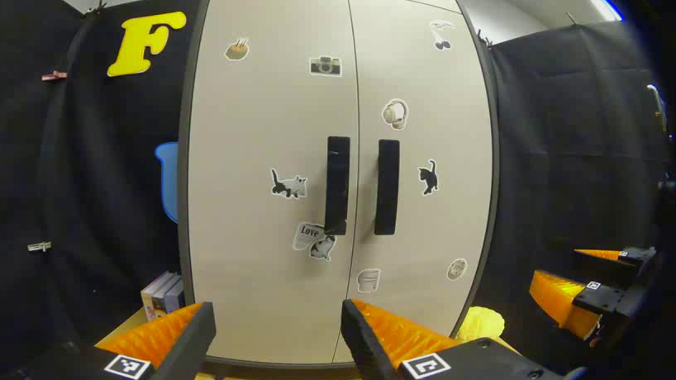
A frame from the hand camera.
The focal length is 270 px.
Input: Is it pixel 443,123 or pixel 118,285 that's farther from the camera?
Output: pixel 118,285
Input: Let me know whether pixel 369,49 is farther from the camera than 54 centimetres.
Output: no
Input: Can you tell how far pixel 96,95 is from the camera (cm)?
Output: about 57.0 centimetres
